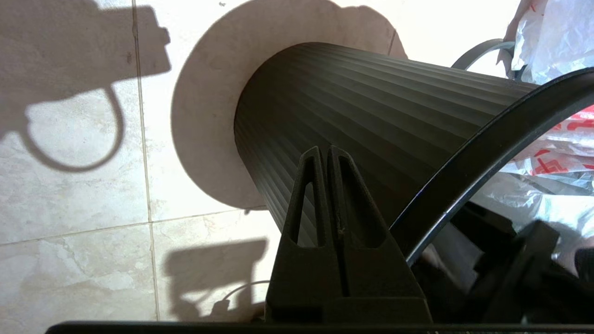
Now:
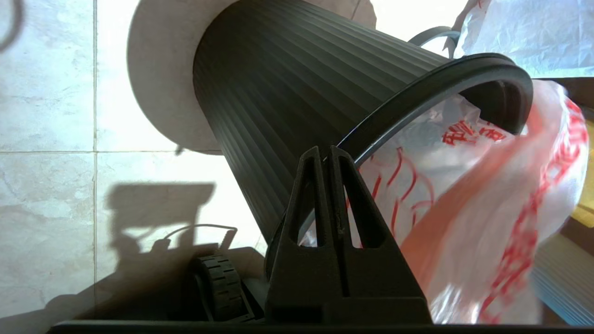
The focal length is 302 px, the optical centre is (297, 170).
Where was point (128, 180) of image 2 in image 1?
[183, 245]
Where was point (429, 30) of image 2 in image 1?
[476, 47]
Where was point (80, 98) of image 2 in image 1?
[133, 174]
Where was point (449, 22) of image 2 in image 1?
[499, 33]
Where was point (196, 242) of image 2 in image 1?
[254, 300]
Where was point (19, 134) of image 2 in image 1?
[84, 215]
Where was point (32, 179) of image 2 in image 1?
[97, 255]
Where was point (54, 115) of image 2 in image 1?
[111, 194]
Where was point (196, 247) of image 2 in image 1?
[255, 306]
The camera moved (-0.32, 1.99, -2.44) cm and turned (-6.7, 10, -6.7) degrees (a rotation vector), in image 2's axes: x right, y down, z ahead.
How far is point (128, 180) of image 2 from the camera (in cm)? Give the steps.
Match in image 1: (183, 245)
Lens distortion: small
Corrected for the turn = (183, 245) rotated by (6.7, -10, 6.7) degrees = (114, 196)
Disparity in y = 196 - 180 = 16 px
Pixels from centre = 196 - 170 = 26 px
Depth = (focal length * move down - pixels from centre * move ahead) / disparity = (302 * 1.99 - 26 * (-2.44)) / 16 = (600.98 - (-63.44)) / 16 = 664.42 / 16 = 41.5 cm
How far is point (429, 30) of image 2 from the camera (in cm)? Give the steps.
Match in image 1: (476, 47)
Lens distortion: small
Corrected for the turn = (476, 47) rotated by (6.7, -10, 6.7) degrees = (432, 35)
Disparity in y = 35 - 30 = 5 px, too small to triangulate
Estimated depth: about 52.6 cm
